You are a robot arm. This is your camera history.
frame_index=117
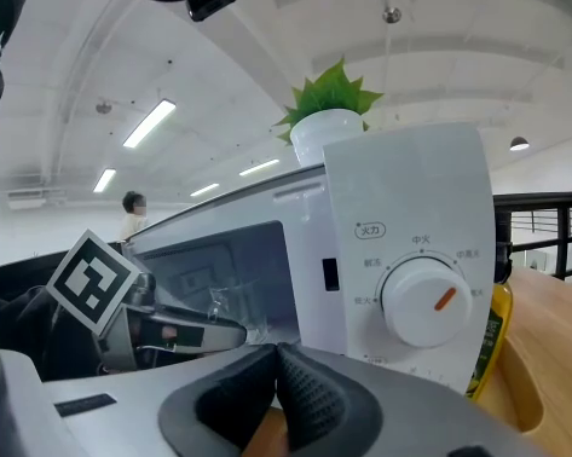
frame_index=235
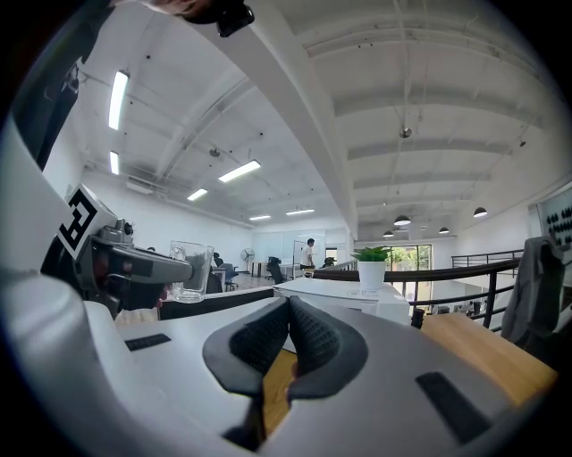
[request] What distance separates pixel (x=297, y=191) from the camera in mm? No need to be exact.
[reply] 5245
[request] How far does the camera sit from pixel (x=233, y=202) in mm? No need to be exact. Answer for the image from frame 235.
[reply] 6205
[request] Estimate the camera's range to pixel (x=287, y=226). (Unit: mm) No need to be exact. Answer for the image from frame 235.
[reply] 6348
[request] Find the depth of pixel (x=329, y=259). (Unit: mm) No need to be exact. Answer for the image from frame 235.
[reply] 2987
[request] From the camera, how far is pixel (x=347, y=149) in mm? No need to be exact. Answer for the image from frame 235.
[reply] 3044
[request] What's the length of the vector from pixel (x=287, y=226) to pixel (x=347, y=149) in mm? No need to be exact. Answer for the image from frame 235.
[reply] 4158
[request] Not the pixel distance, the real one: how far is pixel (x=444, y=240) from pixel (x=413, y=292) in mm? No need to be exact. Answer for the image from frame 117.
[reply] 28
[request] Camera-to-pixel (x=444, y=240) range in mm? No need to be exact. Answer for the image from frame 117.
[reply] 67
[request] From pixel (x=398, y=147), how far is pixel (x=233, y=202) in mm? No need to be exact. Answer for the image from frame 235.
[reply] 6587
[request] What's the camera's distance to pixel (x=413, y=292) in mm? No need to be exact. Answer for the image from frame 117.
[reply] 64
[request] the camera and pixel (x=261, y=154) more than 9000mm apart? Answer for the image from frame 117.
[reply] No
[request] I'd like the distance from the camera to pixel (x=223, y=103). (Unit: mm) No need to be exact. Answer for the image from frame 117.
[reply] 3184
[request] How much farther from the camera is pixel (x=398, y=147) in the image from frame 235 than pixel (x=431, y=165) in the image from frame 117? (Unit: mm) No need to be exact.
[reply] 2413
